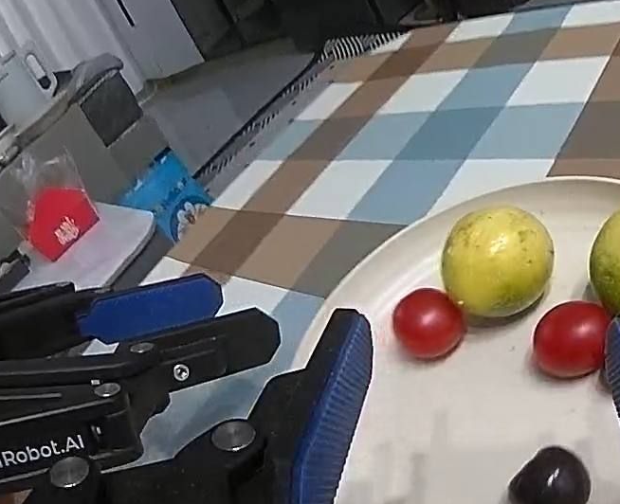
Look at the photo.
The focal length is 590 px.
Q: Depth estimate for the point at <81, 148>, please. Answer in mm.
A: The camera is 1354 millimeters from the point at <81, 148>.
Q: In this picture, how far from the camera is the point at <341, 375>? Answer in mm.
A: Roughly 109 millimeters.
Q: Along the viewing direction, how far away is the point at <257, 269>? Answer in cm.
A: The depth is 40.8 centimeters.
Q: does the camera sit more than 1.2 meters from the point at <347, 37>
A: Yes.
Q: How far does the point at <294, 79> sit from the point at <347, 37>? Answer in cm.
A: They're about 26.9 centimeters apart.
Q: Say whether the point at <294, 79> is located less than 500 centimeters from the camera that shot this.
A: Yes.
